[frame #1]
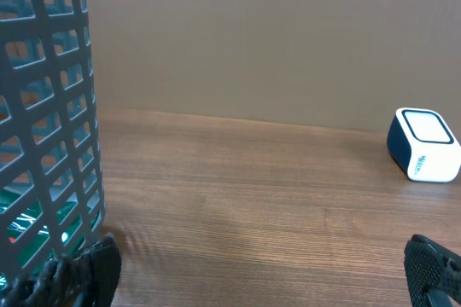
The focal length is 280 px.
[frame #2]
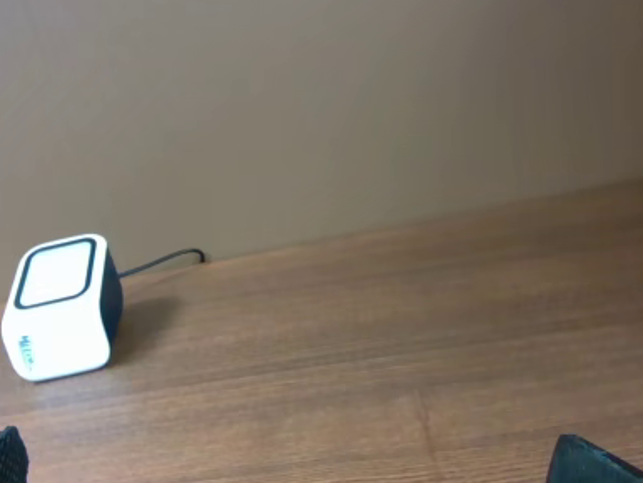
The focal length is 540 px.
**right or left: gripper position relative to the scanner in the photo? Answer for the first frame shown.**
left

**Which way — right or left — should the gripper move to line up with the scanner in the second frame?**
left

